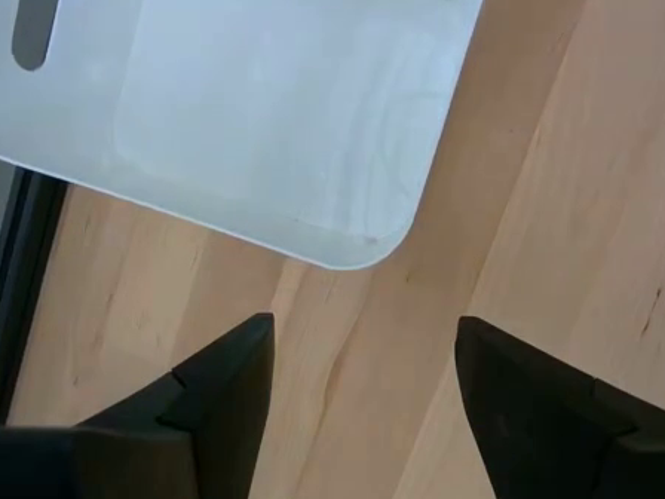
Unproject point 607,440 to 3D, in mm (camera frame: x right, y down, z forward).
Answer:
(33, 23, 57)

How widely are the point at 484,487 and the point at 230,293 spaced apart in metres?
0.16

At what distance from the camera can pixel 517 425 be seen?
0.256 ft

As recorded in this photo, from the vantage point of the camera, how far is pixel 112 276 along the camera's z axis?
280 millimetres

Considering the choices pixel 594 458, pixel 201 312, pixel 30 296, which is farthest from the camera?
pixel 30 296

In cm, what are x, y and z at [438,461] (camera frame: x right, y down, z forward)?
(5.2, 10.5, 23.7)

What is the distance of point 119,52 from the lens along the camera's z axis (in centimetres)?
26.0

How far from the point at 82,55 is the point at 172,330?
151 millimetres

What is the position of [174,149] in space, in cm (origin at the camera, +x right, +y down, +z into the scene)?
(-8.7, -5.5, 26.3)

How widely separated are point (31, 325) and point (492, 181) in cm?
28.3

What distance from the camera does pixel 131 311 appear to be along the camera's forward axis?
0.908 ft

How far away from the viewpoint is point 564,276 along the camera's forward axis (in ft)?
0.73

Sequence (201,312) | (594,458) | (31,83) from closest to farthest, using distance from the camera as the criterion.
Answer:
(594,458)
(31,83)
(201,312)

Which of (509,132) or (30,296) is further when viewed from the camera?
(30,296)

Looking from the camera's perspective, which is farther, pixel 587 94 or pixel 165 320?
pixel 165 320

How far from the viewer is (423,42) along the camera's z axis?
232mm

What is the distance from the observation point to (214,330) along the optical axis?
10.42 inches

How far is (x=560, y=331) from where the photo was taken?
222 mm

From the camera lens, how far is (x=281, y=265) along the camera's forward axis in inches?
10.00

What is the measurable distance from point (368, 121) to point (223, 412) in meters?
0.19

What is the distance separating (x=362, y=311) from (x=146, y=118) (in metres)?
0.16

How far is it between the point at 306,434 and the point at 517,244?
5.68 inches

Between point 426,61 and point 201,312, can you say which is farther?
point 201,312
